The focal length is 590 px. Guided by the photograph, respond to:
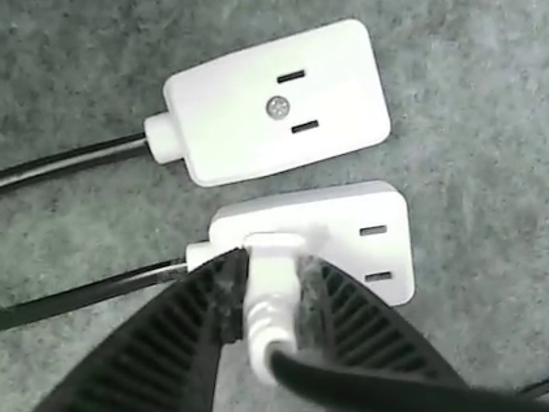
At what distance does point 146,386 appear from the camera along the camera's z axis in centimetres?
9.4

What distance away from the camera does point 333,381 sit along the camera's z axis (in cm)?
8.4

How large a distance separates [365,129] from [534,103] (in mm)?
62

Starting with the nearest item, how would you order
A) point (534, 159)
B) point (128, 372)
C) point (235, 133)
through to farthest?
1. point (128, 372)
2. point (235, 133)
3. point (534, 159)

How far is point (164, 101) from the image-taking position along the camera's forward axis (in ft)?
0.484

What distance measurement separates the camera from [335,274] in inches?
4.81

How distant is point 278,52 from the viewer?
0.132 meters

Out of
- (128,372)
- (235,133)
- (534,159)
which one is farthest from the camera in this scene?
(534,159)

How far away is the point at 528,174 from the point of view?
0.170m

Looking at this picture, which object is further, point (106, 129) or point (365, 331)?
point (106, 129)

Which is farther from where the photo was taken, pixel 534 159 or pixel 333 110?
pixel 534 159

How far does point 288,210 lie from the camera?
0.140 m

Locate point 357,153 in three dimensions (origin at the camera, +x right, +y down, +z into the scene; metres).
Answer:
(0.023, -0.014, 0.159)

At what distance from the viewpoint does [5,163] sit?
144 mm

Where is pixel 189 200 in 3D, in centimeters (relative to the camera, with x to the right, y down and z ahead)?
(-2.2, -0.2, 15.3)

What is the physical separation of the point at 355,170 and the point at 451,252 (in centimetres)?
3.9

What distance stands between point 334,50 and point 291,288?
0.181ft

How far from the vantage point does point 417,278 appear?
0.553 feet

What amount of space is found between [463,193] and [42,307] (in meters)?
0.116

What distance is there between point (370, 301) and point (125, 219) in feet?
0.227

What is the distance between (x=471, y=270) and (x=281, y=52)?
0.087m

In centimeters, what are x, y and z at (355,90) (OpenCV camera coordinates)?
(1.9, -2.7, 13.5)
